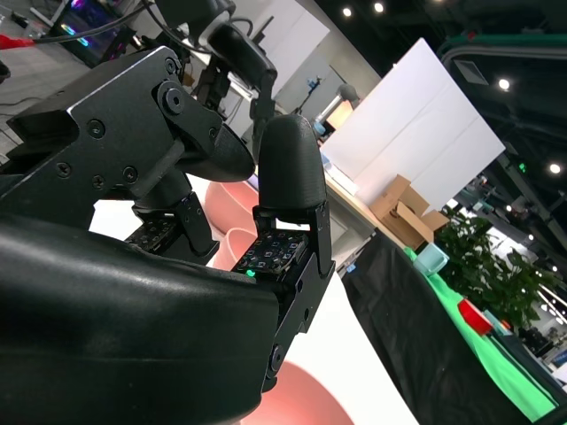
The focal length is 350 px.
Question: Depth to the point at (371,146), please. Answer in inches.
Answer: Approx. 90.8 inches

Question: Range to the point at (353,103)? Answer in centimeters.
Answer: Approx. 249.8 centimeters

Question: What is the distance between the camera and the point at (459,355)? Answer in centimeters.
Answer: Approx. 85.8 centimeters

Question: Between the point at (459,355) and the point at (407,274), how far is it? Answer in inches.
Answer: Approx. 11.2 inches

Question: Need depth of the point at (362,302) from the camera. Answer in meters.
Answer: Approx. 1.120 meters

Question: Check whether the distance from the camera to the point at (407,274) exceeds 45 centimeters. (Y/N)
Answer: Y

